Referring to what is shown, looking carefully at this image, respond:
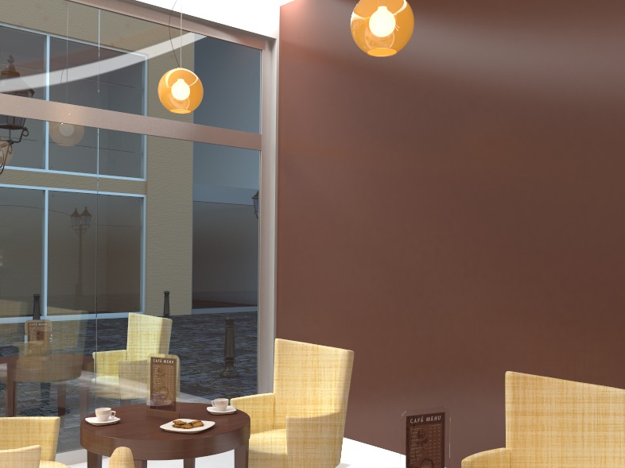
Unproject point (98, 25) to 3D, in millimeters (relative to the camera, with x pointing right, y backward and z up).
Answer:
(-1610, -5326, 1569)

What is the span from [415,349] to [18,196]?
9.86 ft

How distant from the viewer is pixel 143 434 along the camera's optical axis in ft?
10.9

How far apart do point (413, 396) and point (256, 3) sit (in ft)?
11.8

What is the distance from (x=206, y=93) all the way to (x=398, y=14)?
302cm

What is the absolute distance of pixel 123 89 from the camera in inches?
215

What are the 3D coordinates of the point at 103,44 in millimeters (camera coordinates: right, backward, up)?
(-1578, -5353, 1434)

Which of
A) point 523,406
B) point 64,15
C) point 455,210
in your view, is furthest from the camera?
point 64,15

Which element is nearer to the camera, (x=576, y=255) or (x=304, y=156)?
(x=576, y=255)

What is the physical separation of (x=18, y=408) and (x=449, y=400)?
9.83ft

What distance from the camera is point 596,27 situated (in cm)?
403

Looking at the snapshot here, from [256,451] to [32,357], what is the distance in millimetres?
2022

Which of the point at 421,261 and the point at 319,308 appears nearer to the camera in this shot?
the point at 421,261

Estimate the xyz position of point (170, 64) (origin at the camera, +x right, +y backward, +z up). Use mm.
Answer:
(-1149, -5736, 1368)

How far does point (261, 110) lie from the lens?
6.35 metres

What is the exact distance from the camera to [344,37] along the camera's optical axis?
576cm

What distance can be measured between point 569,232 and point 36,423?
3.14m

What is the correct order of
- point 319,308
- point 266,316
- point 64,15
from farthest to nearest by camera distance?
1. point 266,316
2. point 319,308
3. point 64,15

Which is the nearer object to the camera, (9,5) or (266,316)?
(9,5)

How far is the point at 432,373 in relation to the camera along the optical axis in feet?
16.2

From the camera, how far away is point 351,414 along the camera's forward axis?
5.56 meters

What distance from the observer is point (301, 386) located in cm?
440

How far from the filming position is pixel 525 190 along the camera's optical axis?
4.39m
